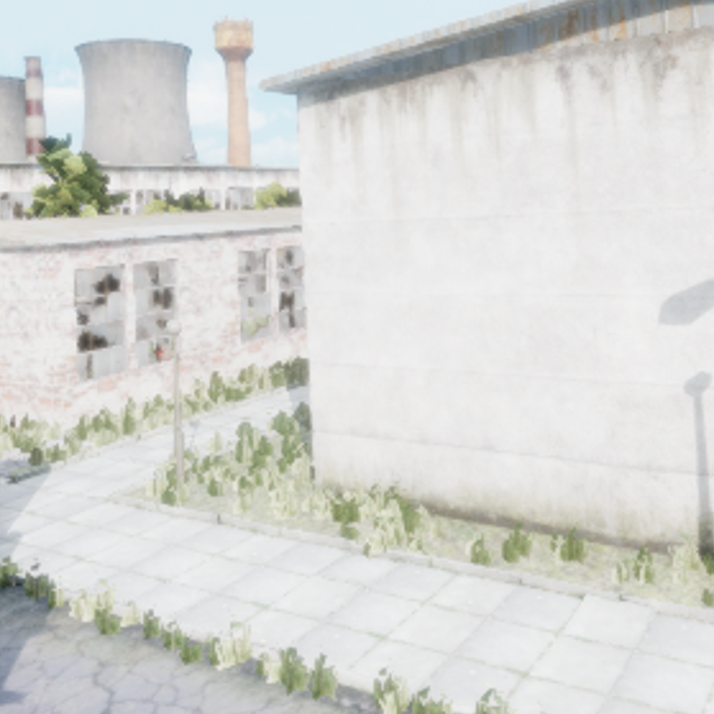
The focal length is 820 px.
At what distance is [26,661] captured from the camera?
12078mm

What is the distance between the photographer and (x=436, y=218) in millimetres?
14349

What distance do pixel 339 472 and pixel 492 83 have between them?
7.96 metres

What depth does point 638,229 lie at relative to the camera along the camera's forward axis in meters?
12.3

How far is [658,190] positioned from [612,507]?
16.7 ft

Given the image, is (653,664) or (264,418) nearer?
(653,664)

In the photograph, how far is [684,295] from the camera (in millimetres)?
12071

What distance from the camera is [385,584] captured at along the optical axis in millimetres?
13115

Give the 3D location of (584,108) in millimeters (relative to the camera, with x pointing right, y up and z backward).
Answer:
(3662, 3972, -12351)

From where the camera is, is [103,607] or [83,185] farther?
[83,185]

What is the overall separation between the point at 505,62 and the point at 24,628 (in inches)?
433

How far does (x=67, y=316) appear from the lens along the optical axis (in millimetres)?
23568

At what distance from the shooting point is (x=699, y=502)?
12.6 m

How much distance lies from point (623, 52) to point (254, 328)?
2082 cm

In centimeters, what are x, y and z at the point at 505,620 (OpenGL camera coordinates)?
(204, -335, -1172)

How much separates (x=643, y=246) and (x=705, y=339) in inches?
64.5

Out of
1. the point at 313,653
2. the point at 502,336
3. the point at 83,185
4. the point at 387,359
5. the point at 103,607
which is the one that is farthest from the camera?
the point at 83,185

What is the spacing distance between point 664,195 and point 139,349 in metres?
19.1

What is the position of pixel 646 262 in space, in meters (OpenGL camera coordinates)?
(4.50, 1.48, -12.30)

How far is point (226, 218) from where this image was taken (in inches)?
1268

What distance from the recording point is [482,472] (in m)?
14.8

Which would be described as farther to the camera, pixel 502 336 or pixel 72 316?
pixel 72 316

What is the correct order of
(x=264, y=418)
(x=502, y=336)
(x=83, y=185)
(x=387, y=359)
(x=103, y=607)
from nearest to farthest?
1. (x=103, y=607)
2. (x=502, y=336)
3. (x=387, y=359)
4. (x=264, y=418)
5. (x=83, y=185)
